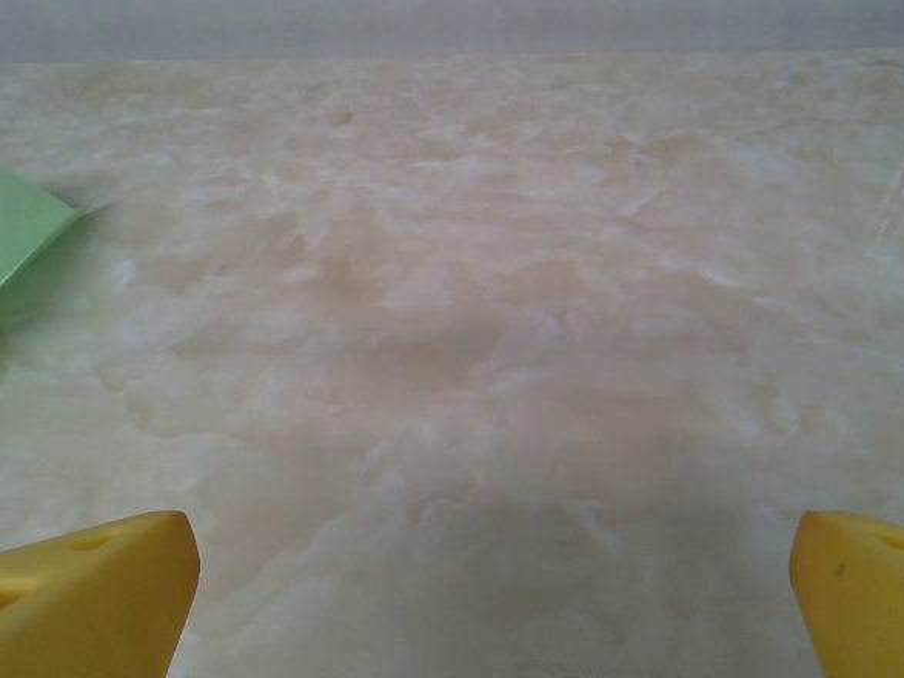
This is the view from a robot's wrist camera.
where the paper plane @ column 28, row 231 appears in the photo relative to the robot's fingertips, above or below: above
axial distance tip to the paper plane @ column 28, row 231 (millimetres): 181
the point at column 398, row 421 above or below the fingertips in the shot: above
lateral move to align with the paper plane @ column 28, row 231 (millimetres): 200 left
